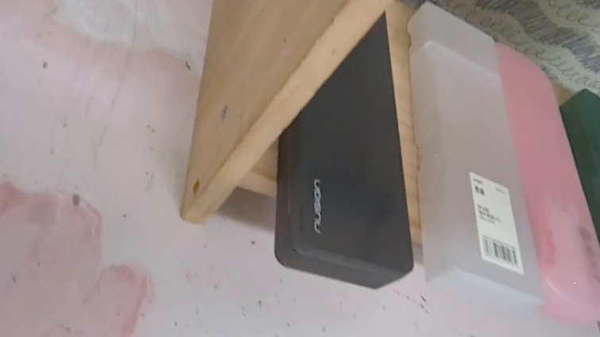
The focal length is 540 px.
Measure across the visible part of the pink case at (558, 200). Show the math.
Real span: about 21.1 cm
Opposite edges: (533, 63), (582, 323)
Span in pixels = sqrt((582 - 533)^2 + (323 - 63)^2) = 265 px
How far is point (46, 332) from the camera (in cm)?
25.7
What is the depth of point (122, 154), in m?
0.33
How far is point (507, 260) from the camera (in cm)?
31.1
